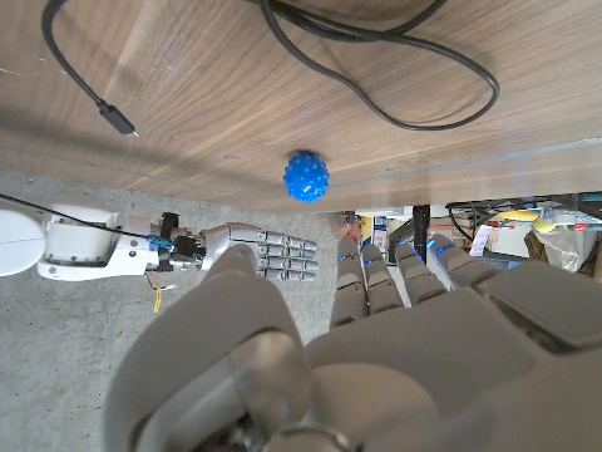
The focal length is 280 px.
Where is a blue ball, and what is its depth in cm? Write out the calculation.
Location: (307, 173)
Edge pixels: (287, 167), (326, 189)
Apparent size = sqrt((326 - 287)^2 + (189 - 167)^2) = 45 px
Real size ≈ 5.7 cm
Depth = focal length * real size / apparent size = 280 * 5.7 / 45 = 35.5 cm
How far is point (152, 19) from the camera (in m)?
0.16
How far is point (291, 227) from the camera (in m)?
1.14
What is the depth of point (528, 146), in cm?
30.8
